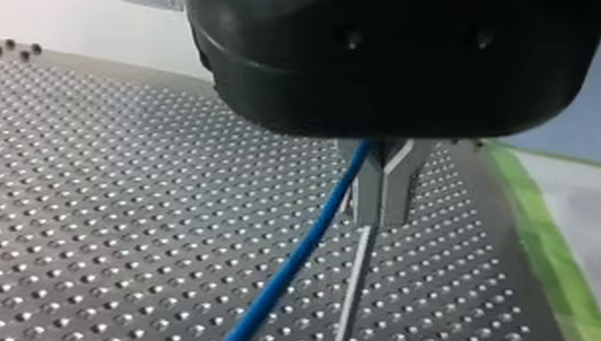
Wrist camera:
hey which is further back, the surface at column 427, row 169 or the thin post at column 351, row 306
The surface at column 427, row 169.
Of the surface at column 308, row 159 and the surface at column 572, row 334, which has the smaller depth?
The surface at column 572, row 334.
By what amount is the surface at column 186, row 77 deeper than the surface at column 457, row 242?
25.1 cm.
What's the camera's distance to the surface at column 194, row 191?
48.3 cm.
